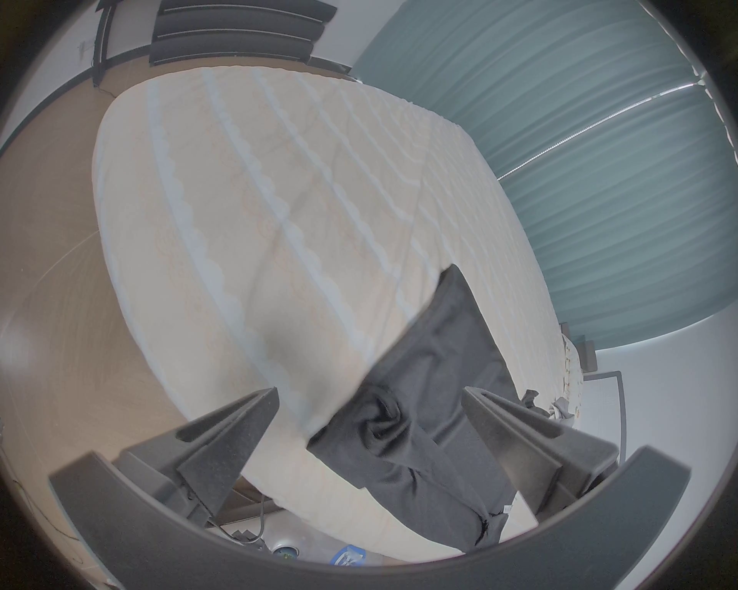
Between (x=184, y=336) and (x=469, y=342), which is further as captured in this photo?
(x=469, y=342)

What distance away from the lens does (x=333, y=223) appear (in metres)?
0.194

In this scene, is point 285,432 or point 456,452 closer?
point 285,432

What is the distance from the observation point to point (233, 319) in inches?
4.95

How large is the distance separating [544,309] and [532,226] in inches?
29.91

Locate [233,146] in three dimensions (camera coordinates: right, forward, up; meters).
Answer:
(-0.133, 0.146, 0.148)

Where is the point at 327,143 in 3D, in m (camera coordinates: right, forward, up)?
(-0.053, 0.221, 0.199)

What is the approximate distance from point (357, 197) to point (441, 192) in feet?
0.764

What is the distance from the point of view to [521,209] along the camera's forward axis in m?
1.171

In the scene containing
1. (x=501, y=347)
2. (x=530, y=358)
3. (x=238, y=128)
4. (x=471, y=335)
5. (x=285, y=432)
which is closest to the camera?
(x=285, y=432)

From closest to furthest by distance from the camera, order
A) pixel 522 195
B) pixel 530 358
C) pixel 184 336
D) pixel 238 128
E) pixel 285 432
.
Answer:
pixel 184 336 → pixel 285 432 → pixel 238 128 → pixel 530 358 → pixel 522 195

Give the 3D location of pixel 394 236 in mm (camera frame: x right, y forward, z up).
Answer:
(33, 240, 72)

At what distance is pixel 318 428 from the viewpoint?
13.9cm

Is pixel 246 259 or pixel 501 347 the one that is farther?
pixel 501 347

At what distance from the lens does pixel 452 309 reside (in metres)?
0.256

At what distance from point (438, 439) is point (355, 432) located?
11.9 cm

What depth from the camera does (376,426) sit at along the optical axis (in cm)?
15.1

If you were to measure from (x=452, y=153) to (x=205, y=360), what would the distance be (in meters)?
0.760

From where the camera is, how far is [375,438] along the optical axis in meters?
0.145

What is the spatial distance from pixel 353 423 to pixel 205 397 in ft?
0.370

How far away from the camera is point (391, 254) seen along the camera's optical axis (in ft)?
0.751

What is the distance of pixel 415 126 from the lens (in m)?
0.420

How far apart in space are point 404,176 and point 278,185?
0.218 meters
